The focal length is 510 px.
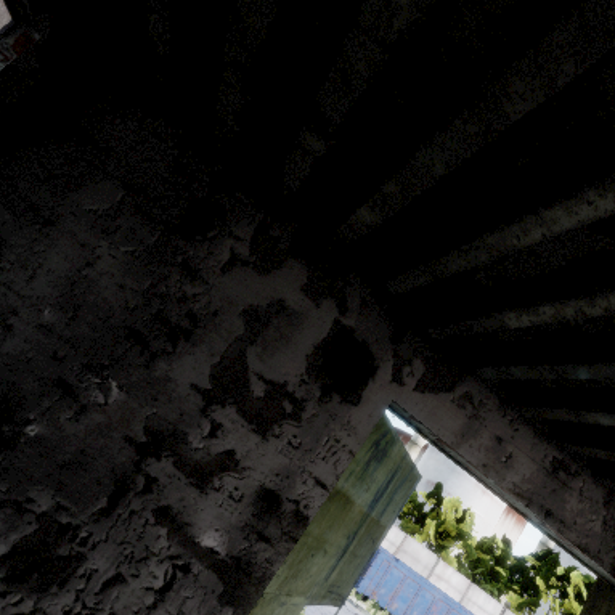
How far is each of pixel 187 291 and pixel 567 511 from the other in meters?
3.60

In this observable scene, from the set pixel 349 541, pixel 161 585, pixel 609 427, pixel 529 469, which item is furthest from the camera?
pixel 349 541

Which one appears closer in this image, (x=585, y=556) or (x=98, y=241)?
(x=98, y=241)

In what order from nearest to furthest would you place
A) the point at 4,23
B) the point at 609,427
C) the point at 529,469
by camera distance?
1. the point at 4,23
2. the point at 609,427
3. the point at 529,469

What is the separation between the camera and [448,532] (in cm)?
3315

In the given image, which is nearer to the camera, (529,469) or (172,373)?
(172,373)

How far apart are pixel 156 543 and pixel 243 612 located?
76cm

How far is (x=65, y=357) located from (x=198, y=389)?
0.85 metres

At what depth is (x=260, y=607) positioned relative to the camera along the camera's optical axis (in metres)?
4.06

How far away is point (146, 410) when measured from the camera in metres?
3.52

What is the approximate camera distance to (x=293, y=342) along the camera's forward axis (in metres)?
3.80

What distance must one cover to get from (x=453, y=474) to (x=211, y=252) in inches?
2736

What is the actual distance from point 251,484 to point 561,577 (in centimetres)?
4423

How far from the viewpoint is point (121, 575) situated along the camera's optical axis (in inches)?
132

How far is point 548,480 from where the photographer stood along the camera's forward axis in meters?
4.16

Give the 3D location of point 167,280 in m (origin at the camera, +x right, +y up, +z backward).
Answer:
(-0.95, 0.19, -3.66)

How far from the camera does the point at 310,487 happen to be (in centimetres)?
370

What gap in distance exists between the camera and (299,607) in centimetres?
478

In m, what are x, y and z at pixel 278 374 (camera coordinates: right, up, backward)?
(-0.20, -0.49, -3.75)

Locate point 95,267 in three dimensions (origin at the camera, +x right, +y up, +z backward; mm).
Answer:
(-1392, 264, -3561)

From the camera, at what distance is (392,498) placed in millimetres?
5732

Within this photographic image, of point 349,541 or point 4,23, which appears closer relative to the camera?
point 4,23

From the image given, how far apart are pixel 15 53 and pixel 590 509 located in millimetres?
5355
